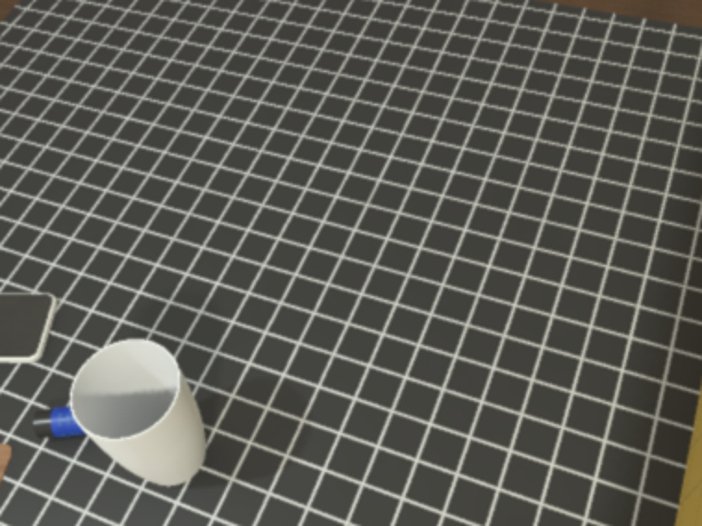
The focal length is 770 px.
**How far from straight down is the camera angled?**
Around 36°.

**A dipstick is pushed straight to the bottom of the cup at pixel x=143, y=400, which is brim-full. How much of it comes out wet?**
Around 5 inches.

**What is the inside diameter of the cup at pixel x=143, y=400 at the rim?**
Around 3 inches.

